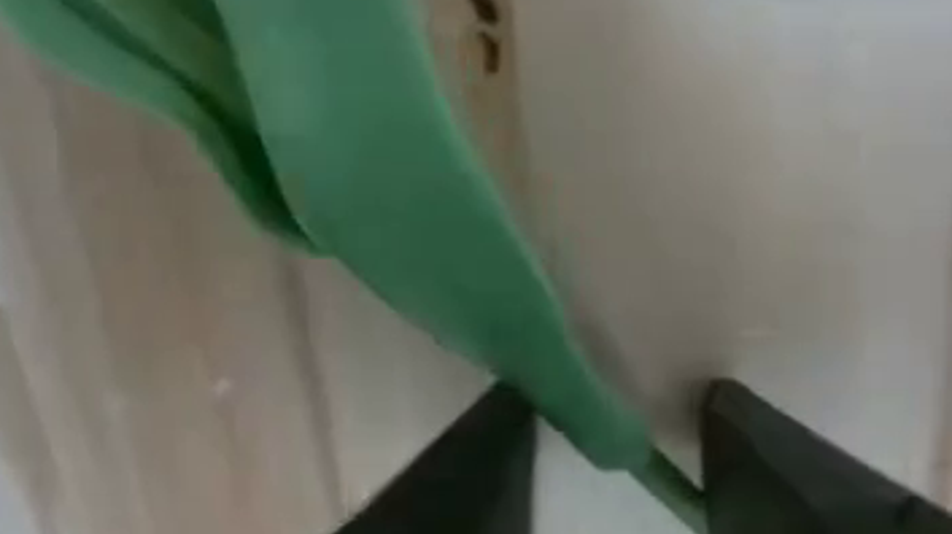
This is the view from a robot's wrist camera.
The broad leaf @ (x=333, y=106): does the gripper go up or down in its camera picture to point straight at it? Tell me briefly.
Up, toward the broad leaf @ (x=333, y=106).
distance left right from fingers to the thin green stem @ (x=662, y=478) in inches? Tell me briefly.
0.2 inches to the right, roughly.
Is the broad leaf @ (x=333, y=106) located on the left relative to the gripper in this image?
yes
